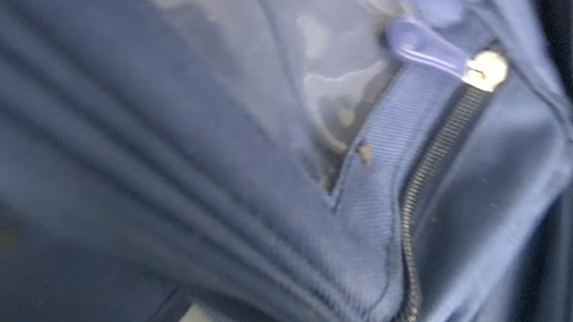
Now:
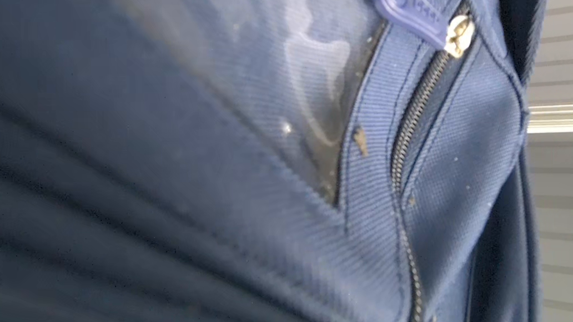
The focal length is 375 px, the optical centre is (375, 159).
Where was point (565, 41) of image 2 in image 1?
out of view
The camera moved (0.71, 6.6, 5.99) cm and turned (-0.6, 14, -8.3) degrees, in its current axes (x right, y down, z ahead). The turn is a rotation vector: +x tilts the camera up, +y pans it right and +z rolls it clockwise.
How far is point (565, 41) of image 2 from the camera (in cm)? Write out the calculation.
In image 1: out of view, so can't triangulate
Estimated depth: about 61.5 cm
